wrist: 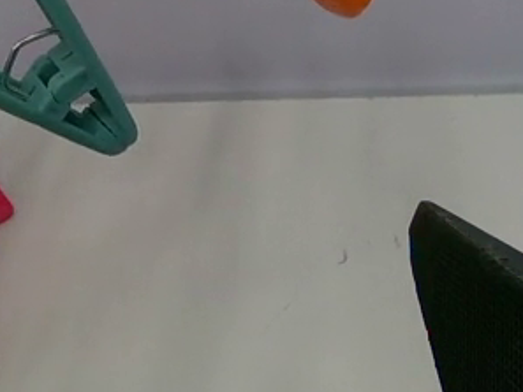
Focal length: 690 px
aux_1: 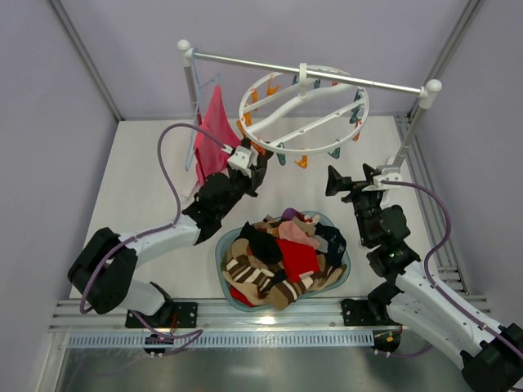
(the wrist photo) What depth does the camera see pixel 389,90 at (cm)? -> 67.5
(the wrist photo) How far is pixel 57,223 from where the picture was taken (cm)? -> 56.7
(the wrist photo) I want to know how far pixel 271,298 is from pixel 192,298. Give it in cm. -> 5.7
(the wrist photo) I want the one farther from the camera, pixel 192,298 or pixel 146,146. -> pixel 146,146
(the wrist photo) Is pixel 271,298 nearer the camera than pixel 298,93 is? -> Yes.
